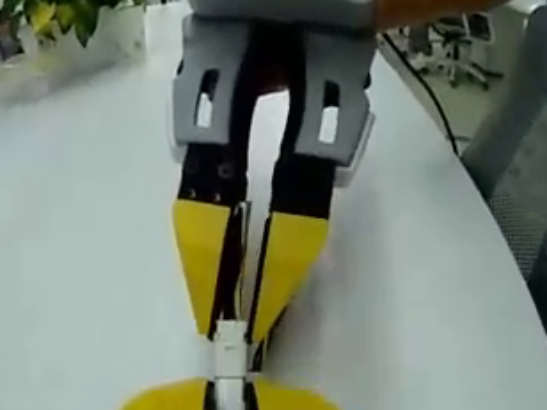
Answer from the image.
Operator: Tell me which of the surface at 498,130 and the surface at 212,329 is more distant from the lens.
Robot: the surface at 498,130
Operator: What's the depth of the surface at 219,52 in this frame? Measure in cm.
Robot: 14.9cm
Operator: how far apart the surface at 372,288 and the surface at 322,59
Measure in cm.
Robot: 13.3cm
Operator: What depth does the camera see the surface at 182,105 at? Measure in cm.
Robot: 14.5cm
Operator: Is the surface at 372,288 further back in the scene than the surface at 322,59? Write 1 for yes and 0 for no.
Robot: 1
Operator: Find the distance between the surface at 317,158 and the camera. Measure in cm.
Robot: 14.1cm
